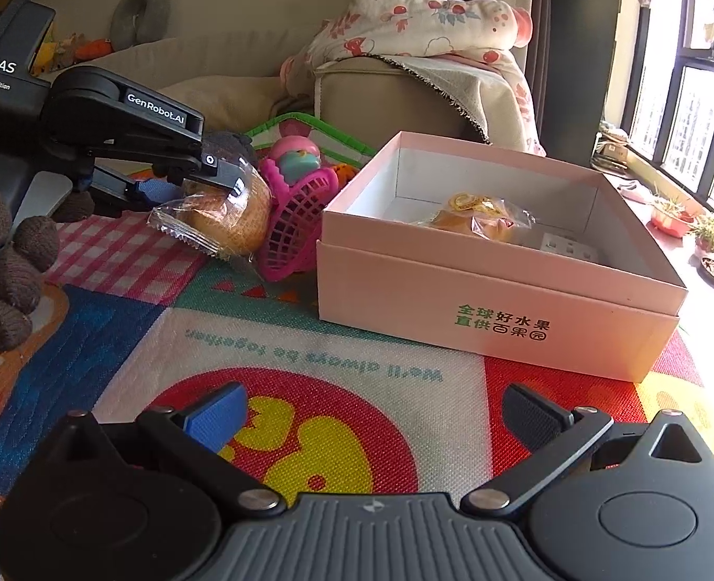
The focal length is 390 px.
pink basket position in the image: x=296, y=232
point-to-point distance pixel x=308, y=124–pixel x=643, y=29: 3691 mm.
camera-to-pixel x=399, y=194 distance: 369 mm.
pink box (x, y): x=499, y=305
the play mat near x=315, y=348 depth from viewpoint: 207 mm.
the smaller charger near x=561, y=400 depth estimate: No smaller charger in this image.
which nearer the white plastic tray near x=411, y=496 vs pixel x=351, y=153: White plastic tray not found.
